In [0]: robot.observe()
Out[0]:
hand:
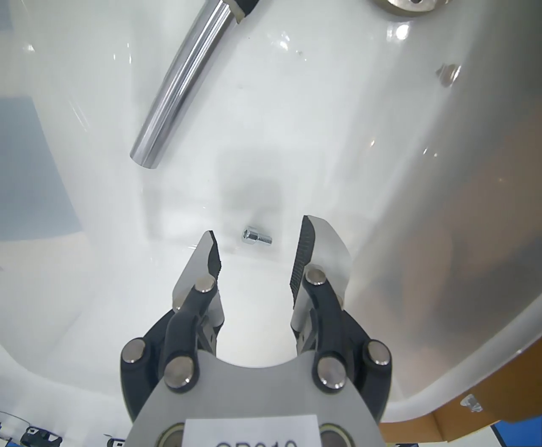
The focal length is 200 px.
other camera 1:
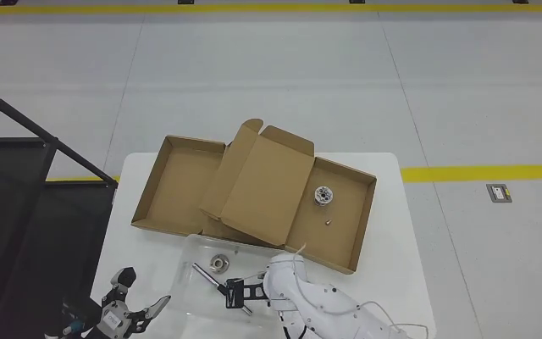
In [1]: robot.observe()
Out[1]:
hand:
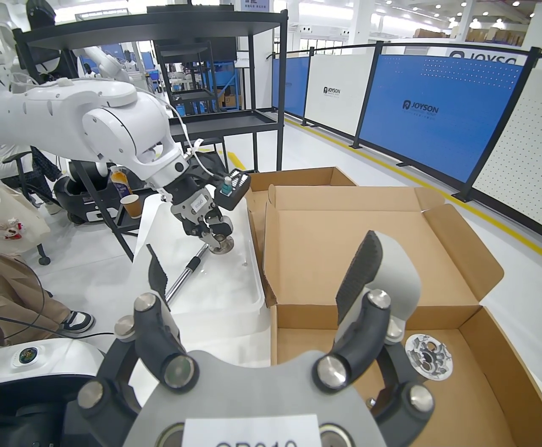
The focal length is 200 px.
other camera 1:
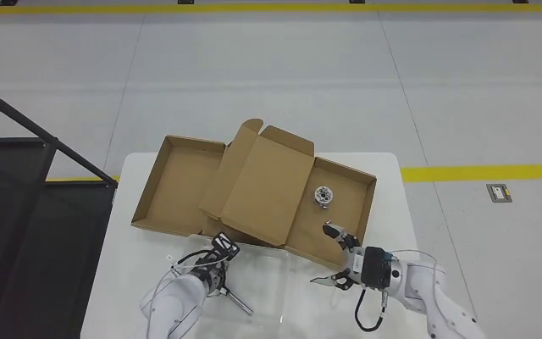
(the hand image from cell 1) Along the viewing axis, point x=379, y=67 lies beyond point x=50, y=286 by 70.7 cm.
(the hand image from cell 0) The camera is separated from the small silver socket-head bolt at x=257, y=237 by 15.7 cm.
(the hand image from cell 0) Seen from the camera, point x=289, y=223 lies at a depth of 15.7 cm.
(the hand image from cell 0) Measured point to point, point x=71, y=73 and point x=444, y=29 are 21.4 cm apart.
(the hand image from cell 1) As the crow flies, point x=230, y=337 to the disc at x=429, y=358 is 26.8 cm.
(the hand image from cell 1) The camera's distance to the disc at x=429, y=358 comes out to 23.1 cm.
